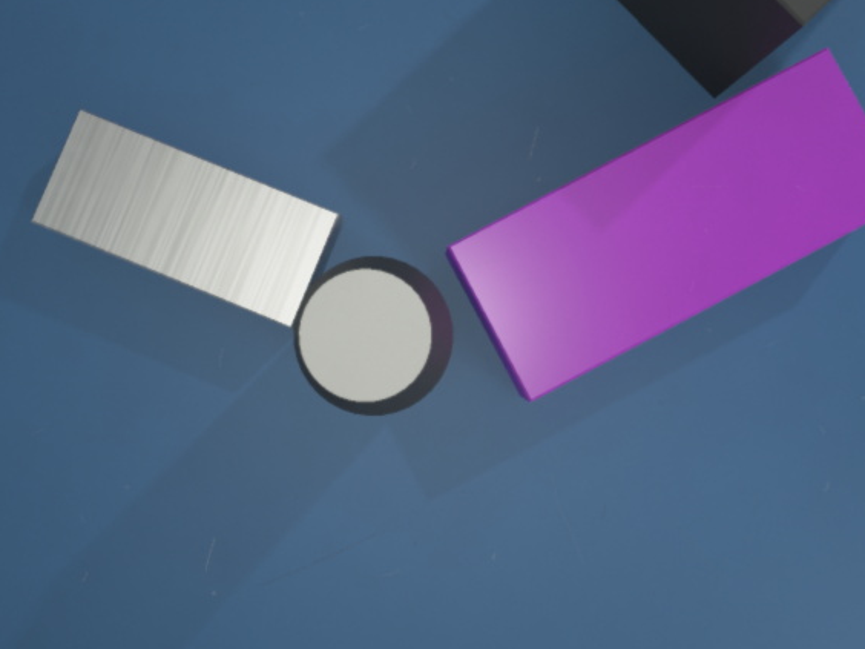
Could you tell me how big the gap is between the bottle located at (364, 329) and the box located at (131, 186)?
0.7 cm
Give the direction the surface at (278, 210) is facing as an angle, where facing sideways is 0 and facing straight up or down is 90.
90 deg
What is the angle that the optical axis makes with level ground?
89 deg
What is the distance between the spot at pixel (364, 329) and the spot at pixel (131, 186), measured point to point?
13.3 cm
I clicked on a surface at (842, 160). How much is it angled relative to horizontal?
0 deg
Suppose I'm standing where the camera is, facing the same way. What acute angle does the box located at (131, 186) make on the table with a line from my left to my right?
22 deg
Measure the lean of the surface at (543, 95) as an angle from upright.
90 deg
